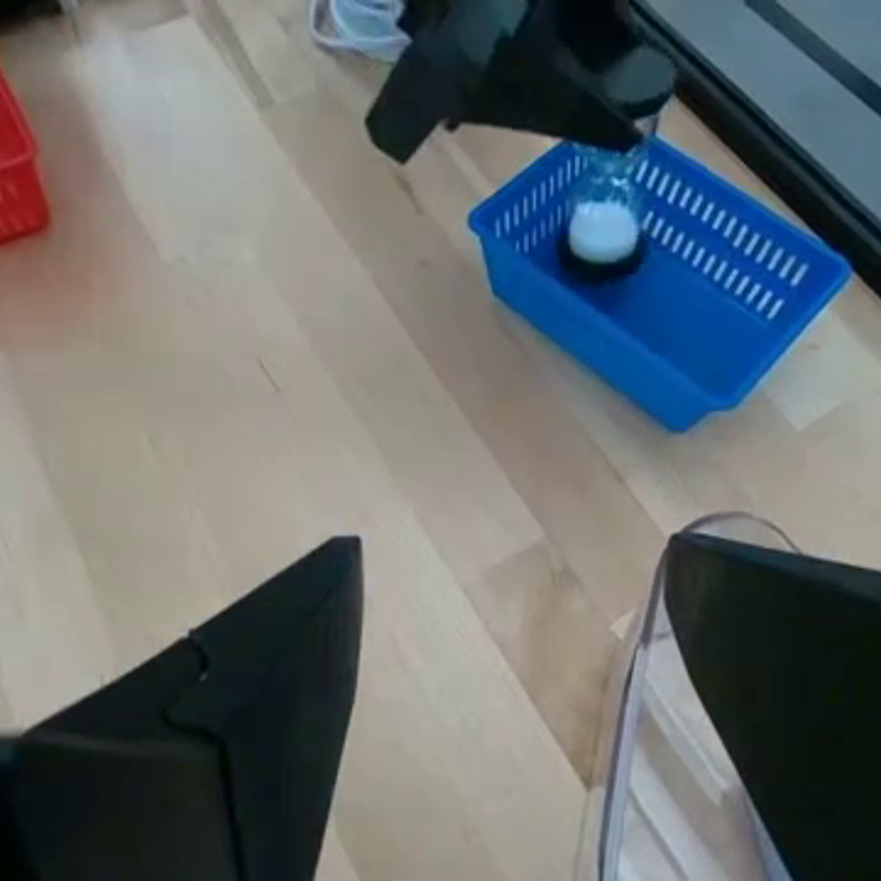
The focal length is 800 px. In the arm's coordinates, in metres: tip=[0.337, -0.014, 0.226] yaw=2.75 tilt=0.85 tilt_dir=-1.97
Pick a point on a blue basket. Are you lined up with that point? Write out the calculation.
Blue basket: pixel (710, 292)
Where the gripper would land if it went straight down: (470, 766)
Gap right in the image ≈ 0.133 m
Gap up in the image ≈ 0.240 m
Image right, in the arm's axes = (cos(yaw), sin(yaw)) = (cos(2.75), sin(2.75)) = (-0.924, 0.382)
Image up, in the arm's axes = (-sin(yaw), cos(yaw)) = (-0.382, -0.924)
Move = gap right * image right + gap up * image up = 0.133 * (-0.924, 0.382) + 0.240 * (-0.382, -0.924) = (-0.215, -0.171) m
Target = tip + move = (0.337, -0.014) + (-0.215, -0.171) = (0.122, -0.185) m
Distance to move = sqrt((-0.215)^2 + (-0.171)^2) = 0.275 m
Lined up (within 0.02 m)? 0.275 >= 0.02, so no
